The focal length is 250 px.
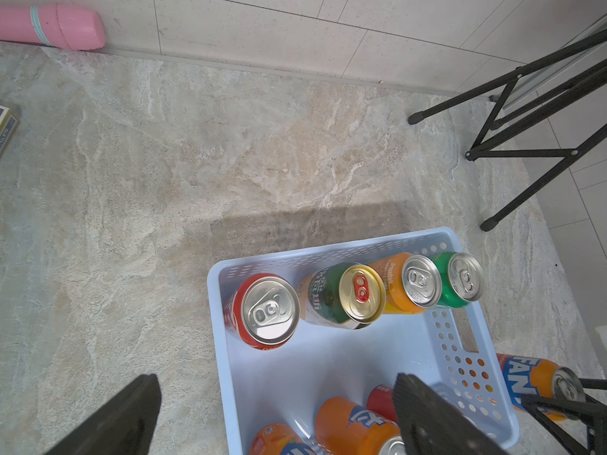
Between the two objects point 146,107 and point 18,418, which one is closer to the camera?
point 18,418

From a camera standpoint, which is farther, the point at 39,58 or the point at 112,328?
the point at 39,58

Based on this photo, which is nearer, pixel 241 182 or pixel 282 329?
pixel 282 329

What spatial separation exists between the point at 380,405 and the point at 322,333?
102 mm

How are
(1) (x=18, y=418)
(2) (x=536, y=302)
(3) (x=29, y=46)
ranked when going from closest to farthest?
1. (1) (x=18, y=418)
2. (3) (x=29, y=46)
3. (2) (x=536, y=302)

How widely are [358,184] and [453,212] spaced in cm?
20.4

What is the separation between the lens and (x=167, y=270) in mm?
288

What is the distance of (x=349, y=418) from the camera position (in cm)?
26.1

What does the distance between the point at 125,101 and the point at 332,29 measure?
0.332 meters

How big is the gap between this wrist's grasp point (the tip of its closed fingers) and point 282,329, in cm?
12.5

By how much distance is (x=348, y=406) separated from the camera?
0.284m

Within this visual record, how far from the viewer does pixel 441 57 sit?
545 millimetres

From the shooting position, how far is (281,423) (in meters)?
0.290

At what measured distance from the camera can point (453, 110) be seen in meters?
0.593

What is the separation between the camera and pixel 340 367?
13.31 inches

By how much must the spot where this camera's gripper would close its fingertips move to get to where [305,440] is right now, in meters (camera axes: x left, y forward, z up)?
(-0.011, 0.202, -0.182)

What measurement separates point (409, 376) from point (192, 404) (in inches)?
10.63

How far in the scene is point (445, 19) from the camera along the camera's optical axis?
47.0 cm

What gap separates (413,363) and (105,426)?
412mm

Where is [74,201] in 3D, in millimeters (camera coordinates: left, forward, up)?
(264, 269, 28)

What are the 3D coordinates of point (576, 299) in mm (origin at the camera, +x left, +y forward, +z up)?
(-561, 584, -141)

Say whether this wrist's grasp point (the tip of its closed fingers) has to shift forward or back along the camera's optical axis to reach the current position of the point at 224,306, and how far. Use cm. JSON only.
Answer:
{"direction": "forward", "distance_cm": 15.6}

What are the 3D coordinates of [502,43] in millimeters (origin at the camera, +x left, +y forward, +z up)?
(-380, 550, 333)

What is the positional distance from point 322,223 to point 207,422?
27.6cm

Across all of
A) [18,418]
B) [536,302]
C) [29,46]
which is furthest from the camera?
[536,302]

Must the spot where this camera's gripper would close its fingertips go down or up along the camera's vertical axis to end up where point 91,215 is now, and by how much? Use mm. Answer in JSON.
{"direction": "up", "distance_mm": 68}

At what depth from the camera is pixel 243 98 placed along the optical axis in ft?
1.295
